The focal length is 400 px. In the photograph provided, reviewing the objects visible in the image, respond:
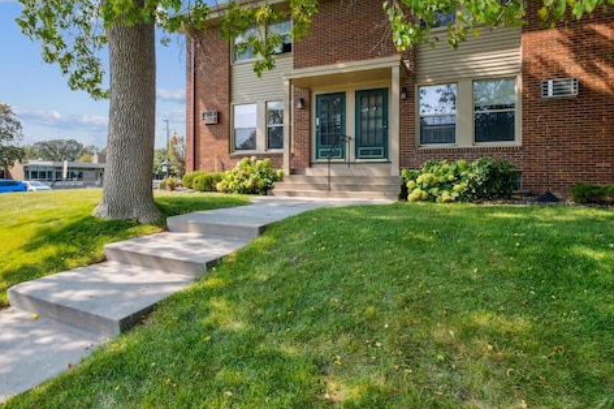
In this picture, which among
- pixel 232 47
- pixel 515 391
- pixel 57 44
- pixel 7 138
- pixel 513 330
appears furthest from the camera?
pixel 7 138

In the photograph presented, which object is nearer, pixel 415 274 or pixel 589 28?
pixel 415 274

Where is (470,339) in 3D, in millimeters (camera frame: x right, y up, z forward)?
(944, -779, 2470)

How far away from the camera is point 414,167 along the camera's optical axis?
966cm

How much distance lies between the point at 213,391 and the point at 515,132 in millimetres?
8654

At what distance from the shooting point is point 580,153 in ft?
27.2

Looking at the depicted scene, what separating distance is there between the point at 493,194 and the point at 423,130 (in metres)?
2.55

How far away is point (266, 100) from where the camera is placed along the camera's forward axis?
11.5 meters

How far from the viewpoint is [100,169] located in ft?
176

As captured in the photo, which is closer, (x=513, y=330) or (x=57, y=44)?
(x=513, y=330)

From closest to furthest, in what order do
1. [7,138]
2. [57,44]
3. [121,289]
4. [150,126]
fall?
[121,289] → [150,126] → [57,44] → [7,138]

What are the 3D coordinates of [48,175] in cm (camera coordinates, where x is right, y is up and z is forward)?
(-3191, 363, 4802)

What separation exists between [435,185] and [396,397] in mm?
6147

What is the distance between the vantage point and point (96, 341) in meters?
2.90

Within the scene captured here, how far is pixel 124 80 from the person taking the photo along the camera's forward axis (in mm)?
5185

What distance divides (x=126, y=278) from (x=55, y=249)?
1.36 m

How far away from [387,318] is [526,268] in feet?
4.14

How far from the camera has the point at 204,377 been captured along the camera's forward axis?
7.70ft

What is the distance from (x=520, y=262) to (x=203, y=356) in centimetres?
249

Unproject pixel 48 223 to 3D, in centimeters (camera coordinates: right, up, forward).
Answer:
(-360, -26, 546)

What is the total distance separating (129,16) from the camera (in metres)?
4.32

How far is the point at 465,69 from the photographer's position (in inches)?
360

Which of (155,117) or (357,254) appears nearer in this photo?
(357,254)
